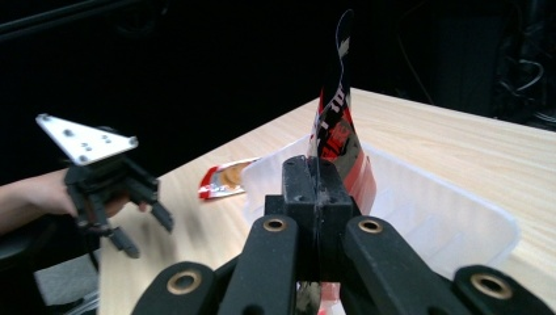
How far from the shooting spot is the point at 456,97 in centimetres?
129.9

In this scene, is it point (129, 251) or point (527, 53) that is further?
point (527, 53)

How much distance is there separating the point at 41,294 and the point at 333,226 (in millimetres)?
597

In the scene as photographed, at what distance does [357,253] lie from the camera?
0.063 metres

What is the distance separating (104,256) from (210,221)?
0.542 ft

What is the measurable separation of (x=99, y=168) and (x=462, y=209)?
0.371 metres

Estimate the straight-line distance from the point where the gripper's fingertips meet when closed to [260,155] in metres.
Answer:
0.426

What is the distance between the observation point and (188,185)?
519 millimetres

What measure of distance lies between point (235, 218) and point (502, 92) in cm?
145.7

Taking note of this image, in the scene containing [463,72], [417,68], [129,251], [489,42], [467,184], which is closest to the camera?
[129,251]

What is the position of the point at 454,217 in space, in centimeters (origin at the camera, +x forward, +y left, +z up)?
(23.2, -14.5, -4.9)

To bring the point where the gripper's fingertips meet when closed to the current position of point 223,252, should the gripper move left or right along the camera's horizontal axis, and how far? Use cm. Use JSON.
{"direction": "left", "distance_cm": 7.7}

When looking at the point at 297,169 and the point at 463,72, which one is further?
the point at 463,72

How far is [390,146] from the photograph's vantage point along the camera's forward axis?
1.492 ft

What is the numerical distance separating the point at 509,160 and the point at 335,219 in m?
0.398

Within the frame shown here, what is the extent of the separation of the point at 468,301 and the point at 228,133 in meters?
1.135

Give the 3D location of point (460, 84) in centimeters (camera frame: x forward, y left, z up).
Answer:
(126.4, -81.8, 32.5)

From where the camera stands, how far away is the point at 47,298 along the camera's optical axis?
124.7 centimetres

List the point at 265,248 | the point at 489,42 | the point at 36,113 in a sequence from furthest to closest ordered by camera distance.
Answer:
the point at 489,42
the point at 36,113
the point at 265,248

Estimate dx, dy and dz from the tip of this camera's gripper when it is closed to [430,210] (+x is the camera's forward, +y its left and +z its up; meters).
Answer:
(0.139, -0.127, -0.041)

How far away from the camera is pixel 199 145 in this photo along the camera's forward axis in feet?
3.683

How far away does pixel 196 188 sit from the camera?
1.660 ft

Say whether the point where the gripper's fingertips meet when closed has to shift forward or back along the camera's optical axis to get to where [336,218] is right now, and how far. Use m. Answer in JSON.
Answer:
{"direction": "back", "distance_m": 0.037}

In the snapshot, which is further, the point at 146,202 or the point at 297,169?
the point at 146,202

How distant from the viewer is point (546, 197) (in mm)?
301

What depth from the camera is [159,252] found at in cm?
39.2

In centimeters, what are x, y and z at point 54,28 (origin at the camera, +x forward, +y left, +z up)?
(82.0, 64.7, 37.4)
